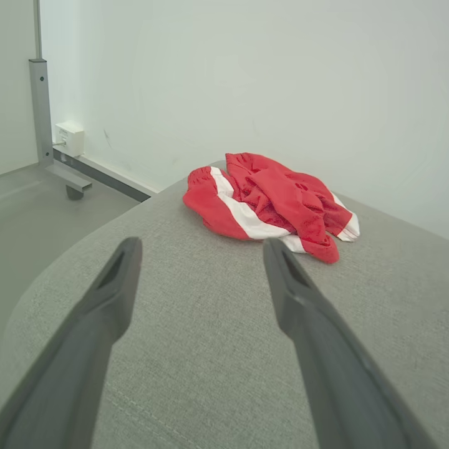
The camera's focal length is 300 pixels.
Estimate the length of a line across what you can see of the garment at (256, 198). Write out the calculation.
Actual size ≈ 22.7 cm
Opposite edges: (187, 180), (358, 226)
Apparent size = √((358 − 187)² + (226 − 180)²) = 177 px
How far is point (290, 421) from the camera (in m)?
0.215
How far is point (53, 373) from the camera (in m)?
0.060
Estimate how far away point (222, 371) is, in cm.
23.5
